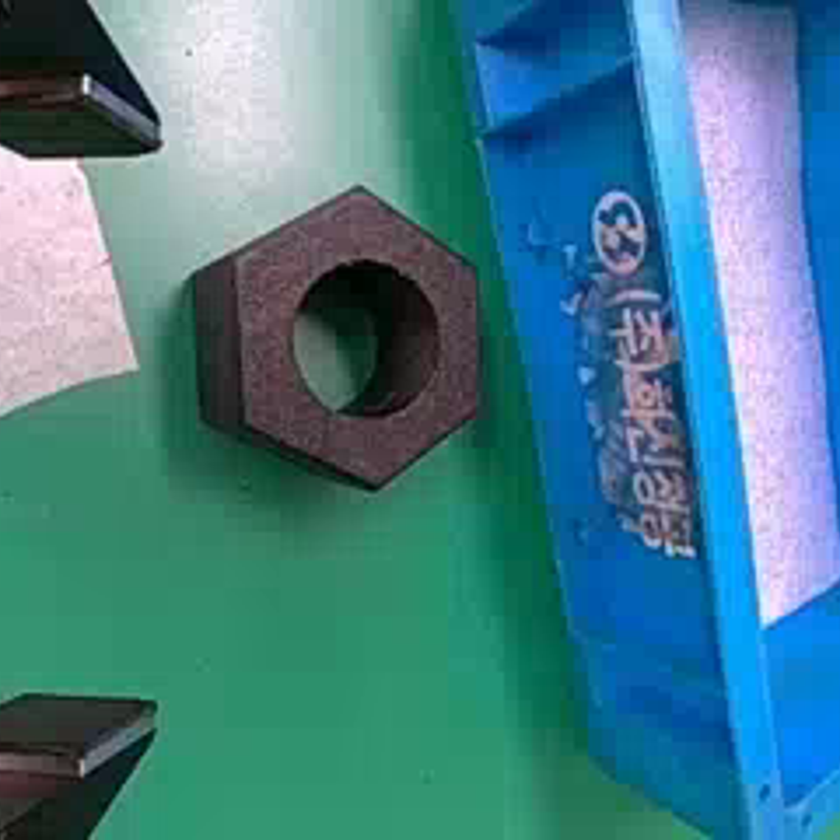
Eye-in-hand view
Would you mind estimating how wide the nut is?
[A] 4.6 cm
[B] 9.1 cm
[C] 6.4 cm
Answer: B
